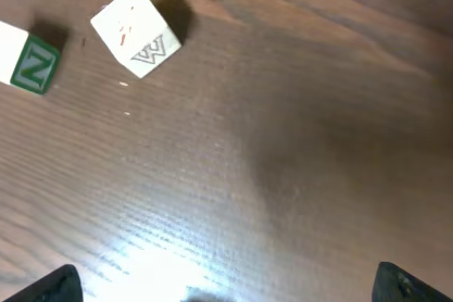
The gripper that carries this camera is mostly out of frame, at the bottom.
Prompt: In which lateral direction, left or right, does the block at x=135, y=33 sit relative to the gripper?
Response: left

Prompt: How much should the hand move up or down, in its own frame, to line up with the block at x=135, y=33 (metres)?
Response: 0.058 up

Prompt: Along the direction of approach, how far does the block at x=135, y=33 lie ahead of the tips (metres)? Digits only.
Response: 0.116

